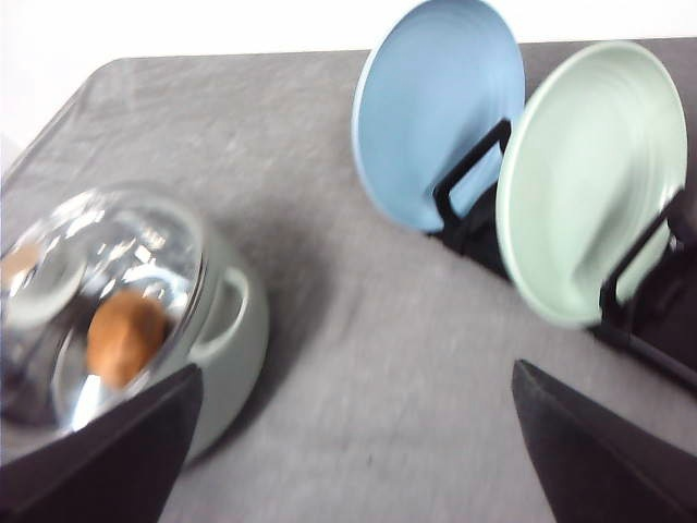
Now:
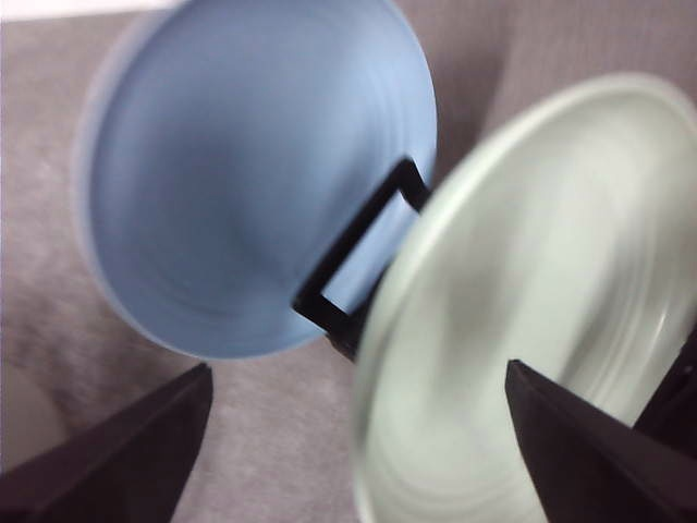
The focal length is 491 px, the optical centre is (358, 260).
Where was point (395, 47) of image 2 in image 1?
[505, 56]
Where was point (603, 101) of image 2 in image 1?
[622, 52]
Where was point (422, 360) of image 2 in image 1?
[531, 164]
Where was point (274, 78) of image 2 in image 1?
[440, 63]
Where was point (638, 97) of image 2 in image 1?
[638, 55]
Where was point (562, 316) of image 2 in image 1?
[599, 189]
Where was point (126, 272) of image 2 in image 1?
[359, 146]
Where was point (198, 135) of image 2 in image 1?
[401, 84]
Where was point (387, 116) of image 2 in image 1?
[493, 99]
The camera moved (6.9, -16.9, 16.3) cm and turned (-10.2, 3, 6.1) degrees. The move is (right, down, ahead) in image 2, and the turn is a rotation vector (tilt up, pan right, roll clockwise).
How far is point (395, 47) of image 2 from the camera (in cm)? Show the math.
Match in image 1: (505, 56)
Lens distortion: small
With the camera's turn undone = (505, 56) rotated by (10.2, -3, -6.1) degrees = (461, -67)
Parallax in y = -67 - 47 = -114 px
Pixels from centre = -67 - 260 = -327 px
Depth = (focal length * move down - pixels from centre * move ahead) / parallax = (491 * (-16.9) - (-327) * 16.3) / (-114) = (-8297.9 - (-5330.1)) / (-114) = -2967.8 / (-114) = 26.0 cm
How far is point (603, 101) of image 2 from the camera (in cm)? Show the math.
Match in image 1: (622, 52)
Lens distortion: small
With the camera's turn undone = (622, 52) rotated by (10.2, -3, -6.1) degrees = (585, -82)
Parallax in y = -82 - 101 = -183 px
Pixels from centre = -82 - 260 = -342 px
Depth = (focal length * move down - pixels from centre * move ahead) / parallax = (491 * (-16.9) - (-342) * 16.3) / (-183) = (-8297.9 - (-5574.6)) / (-183) = -2723.3 / (-183) = 14.9 cm
